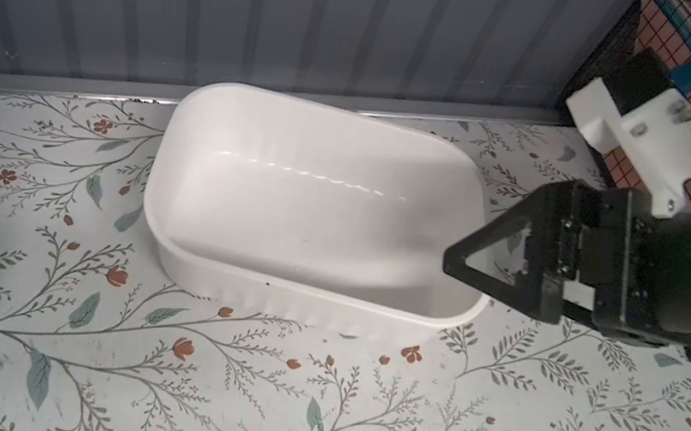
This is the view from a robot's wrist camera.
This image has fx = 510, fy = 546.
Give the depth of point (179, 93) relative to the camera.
Maybe 497 mm.

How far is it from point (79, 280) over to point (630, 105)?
I get 364 mm.

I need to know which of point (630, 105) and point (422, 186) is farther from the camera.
Point (422, 186) is the farther one.

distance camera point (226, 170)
Approximately 447 mm.

